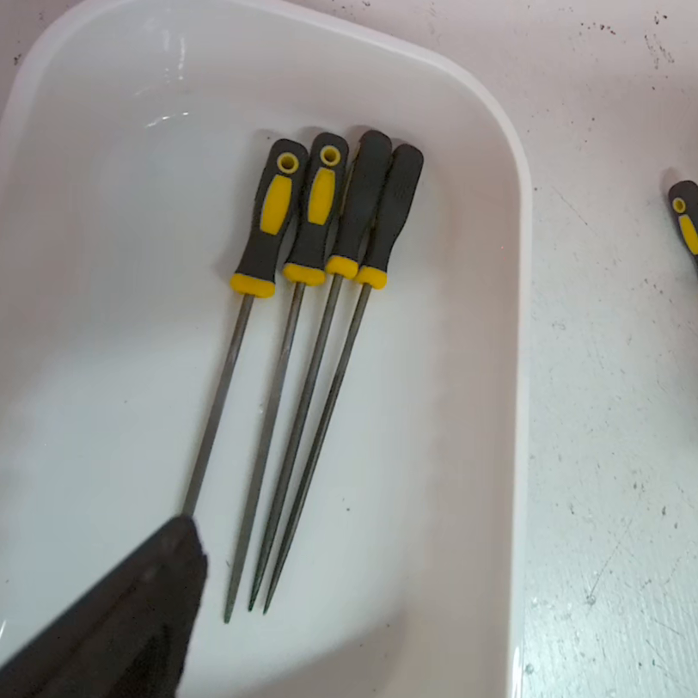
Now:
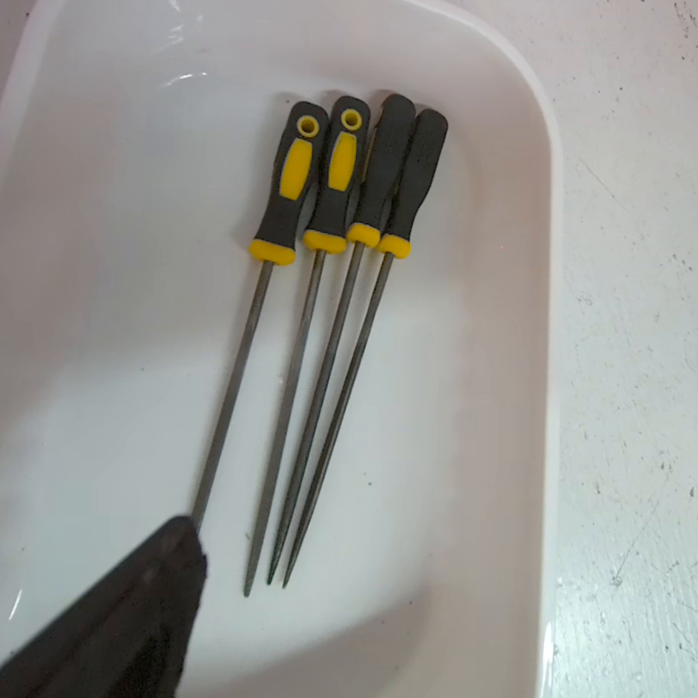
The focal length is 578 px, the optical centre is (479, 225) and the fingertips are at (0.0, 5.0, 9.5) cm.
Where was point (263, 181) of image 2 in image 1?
[243, 216]
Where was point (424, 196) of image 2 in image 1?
[400, 229]
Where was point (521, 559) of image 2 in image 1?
[493, 581]
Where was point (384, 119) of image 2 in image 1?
[362, 155]
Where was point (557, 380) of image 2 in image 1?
[528, 405]
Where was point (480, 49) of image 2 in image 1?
[453, 90]
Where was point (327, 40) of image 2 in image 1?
[306, 80]
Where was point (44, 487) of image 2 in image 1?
[28, 519]
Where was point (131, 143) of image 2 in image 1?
[115, 181]
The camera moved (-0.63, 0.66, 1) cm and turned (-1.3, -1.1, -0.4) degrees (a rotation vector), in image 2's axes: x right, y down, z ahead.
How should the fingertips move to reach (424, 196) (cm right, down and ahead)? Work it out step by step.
Match in image 1: (400, 229)
Lens distortion: small, but non-square pixels can throw off triangulation
Depth by eye ~ 23.9 cm
Right of the camera = (x - centre x) * depth / focal length = (424 - 479) * 23.9 / 578 = -2.3 cm
Down from the camera = (y - centre y) * depth / focal length = (196 - 225) * 23.9 / 578 = -1.2 cm
Offset = (right, down, depth) - fingertips = (-2.3, -1.2, 23.9) - (0.0, 5.0, 9.5) = (-2.3, -6.2, 14.4) cm
Between the fingers? no
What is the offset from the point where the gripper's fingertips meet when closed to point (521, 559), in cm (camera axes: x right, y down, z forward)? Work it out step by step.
Match in image 1: (493, 581)
Lens distortion: small
Without the rotation = (493, 581) rotated by (1.3, 1.1, 0.4) degrees = (501, 563)
Parallax in x = 501 - 521 = -20 px
Pixels from centre = 501 - 479 = 22 px
Depth = (focal length * move right - pixels from centre * move ahead) / parallax = (578 * (-0.63) - 22 * 1) / (-20) = (-364.14 - 22) / (-20) = -386.14 / (-20) = 19.3 cm
Right of the camera ~ 1.4 cm
Down from the camera ~ 10.4 cm
Offset = (right, down, depth) - fingertips = (1.4, 10.4, 19.3) - (0.0, 5.0, 9.5) = (1.4, 5.4, 9.8) cm
Between the fingers? no
